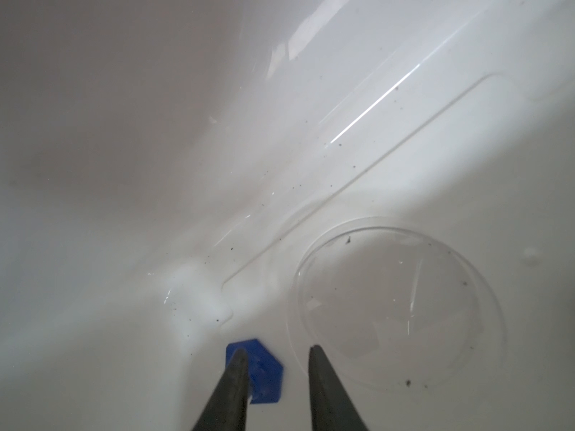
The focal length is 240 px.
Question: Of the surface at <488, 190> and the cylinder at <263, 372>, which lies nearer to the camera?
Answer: Pretty sure it's the surface at <488, 190>.

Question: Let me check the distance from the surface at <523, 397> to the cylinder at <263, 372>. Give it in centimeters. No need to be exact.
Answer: I'd say 13 cm.

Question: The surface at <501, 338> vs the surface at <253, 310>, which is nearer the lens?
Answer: The nearer one is the surface at <501, 338>.

